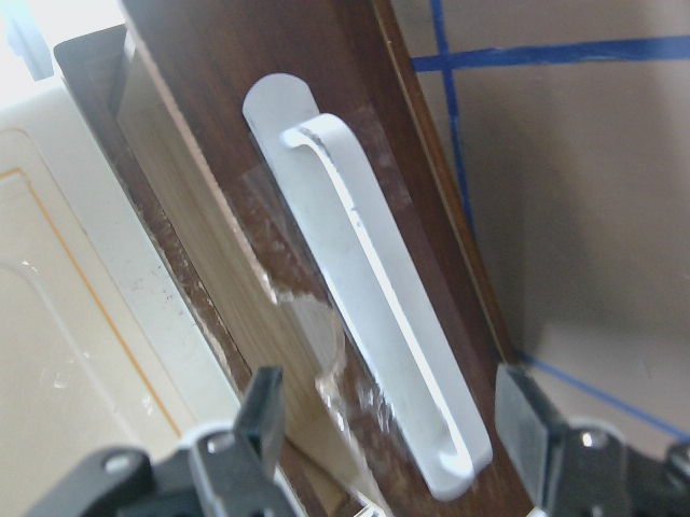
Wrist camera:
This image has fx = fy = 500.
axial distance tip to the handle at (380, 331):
55 mm
